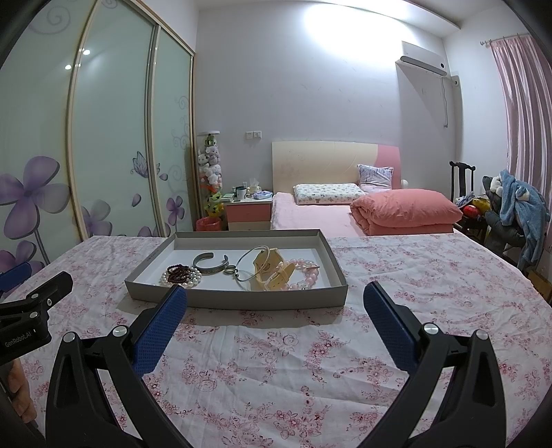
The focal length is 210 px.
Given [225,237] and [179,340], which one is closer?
[179,340]

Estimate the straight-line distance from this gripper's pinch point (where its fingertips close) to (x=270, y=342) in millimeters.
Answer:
124

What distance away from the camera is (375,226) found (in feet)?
3.747

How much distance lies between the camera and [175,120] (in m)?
1.690

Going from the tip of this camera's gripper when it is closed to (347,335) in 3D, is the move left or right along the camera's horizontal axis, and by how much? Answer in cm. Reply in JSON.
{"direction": "right", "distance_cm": 8.2}

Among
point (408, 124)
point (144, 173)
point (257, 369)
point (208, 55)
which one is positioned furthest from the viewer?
point (408, 124)

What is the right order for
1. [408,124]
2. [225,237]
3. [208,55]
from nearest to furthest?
[225,237], [208,55], [408,124]

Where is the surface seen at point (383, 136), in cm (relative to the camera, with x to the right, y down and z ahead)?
(121.4, -98.7, 204.7)

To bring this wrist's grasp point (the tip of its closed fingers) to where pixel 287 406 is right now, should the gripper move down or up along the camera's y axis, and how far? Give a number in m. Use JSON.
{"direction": "down", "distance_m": 0.121}

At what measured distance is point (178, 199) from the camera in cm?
186.5

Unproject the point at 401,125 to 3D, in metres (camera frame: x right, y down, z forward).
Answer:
(1.470, -1.157, 1.989)

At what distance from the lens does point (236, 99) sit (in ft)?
6.506

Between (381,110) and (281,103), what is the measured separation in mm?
1145

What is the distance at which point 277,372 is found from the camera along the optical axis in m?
0.171

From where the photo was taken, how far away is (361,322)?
226 millimetres

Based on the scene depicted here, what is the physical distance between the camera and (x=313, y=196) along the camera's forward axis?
181.0 centimetres

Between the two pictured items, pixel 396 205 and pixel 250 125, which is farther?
pixel 250 125

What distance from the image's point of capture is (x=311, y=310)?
0.844 ft

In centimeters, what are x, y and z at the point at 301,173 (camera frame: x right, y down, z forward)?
(26.8, -52.2, 214.8)

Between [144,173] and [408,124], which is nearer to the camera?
[144,173]

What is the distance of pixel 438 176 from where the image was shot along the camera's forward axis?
2134 mm

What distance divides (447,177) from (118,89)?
3558mm

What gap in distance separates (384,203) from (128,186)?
161.4 centimetres

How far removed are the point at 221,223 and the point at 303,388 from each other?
2045mm

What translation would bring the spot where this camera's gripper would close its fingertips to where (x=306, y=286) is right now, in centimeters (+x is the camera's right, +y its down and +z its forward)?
(4.3, 5.3, 16.5)

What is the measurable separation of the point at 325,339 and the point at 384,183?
7.179ft

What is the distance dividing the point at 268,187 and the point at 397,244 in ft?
6.332
